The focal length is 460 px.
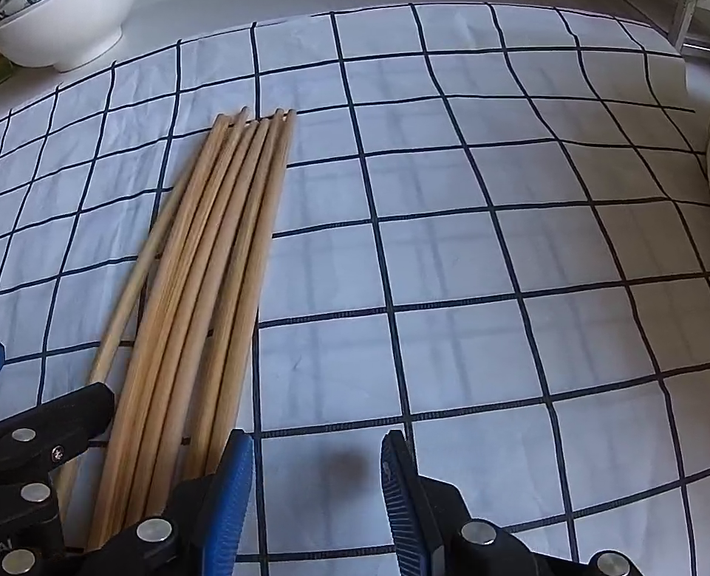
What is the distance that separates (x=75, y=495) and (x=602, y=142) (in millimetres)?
259

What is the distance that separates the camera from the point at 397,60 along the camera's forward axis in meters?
0.22

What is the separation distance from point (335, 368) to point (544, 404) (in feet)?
0.22

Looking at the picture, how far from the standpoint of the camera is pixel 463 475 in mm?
118

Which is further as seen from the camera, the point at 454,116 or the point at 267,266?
the point at 454,116

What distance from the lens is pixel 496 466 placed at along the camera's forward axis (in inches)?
4.67

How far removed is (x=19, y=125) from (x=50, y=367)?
0.635 ft

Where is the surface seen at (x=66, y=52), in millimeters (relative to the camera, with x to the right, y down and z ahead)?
(-205, -184, 253)

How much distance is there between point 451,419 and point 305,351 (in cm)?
4.9

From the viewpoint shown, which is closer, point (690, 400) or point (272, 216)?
point (690, 400)

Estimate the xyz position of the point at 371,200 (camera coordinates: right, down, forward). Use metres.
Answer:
(0.006, -0.033, 0.171)

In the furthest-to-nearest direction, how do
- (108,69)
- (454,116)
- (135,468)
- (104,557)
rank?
1. (108,69)
2. (454,116)
3. (135,468)
4. (104,557)

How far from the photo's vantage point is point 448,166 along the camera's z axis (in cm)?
17.8

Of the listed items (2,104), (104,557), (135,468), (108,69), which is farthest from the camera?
(2,104)

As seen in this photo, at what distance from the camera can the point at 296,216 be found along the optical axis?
0.556 feet

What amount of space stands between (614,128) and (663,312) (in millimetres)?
102

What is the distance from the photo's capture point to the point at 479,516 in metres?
0.11

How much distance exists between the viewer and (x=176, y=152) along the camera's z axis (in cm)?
19.6

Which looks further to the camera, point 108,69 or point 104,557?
point 108,69

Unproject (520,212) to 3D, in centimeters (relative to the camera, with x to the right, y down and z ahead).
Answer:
(6.3, -3.0, 16.4)

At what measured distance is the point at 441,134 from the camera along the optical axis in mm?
189

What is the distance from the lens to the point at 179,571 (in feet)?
0.21

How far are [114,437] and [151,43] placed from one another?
11.29 inches
